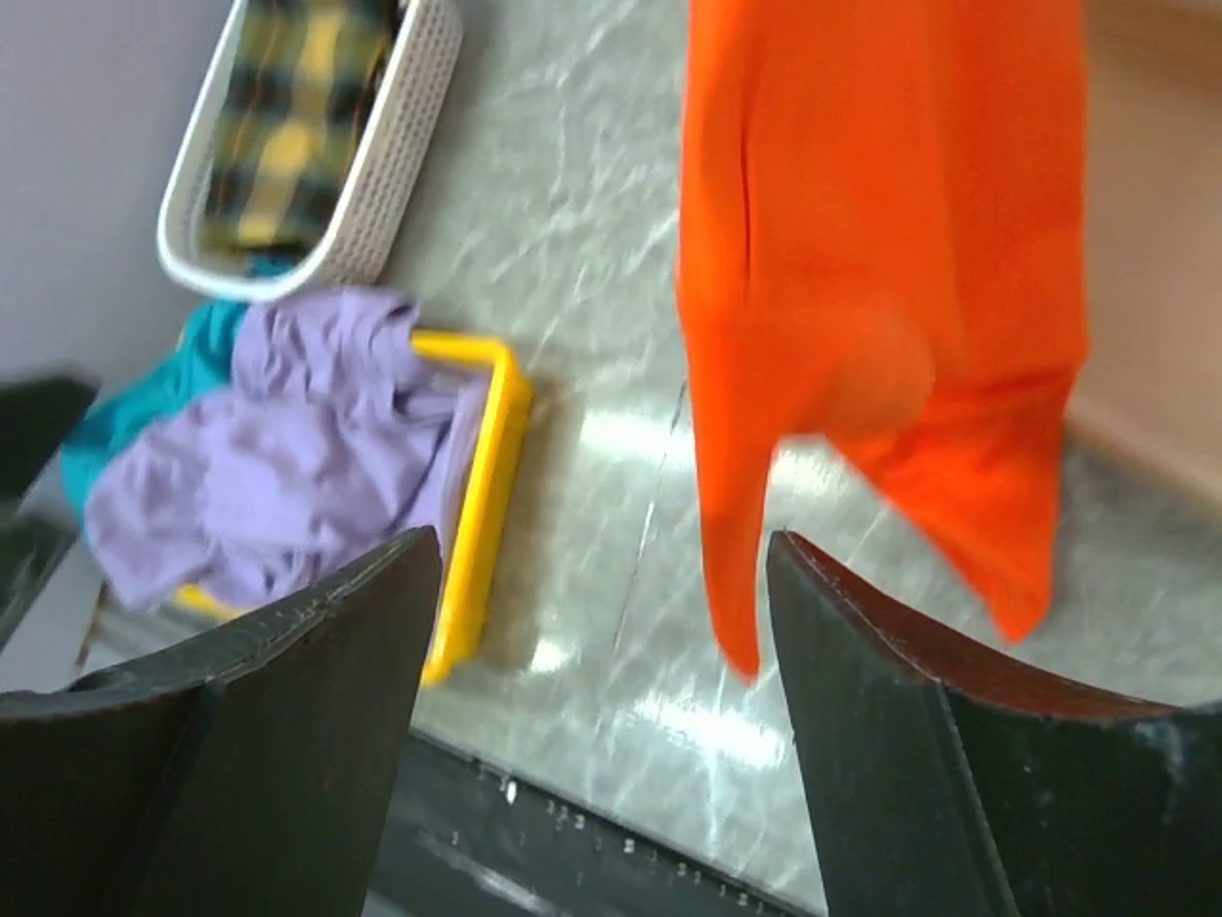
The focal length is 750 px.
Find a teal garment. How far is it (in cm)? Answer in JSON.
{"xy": [197, 367], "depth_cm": 64.9}
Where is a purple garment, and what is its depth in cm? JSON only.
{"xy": [337, 444], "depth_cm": 59.6}
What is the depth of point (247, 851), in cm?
7.7
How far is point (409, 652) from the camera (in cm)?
13.0
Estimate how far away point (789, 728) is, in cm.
47.0
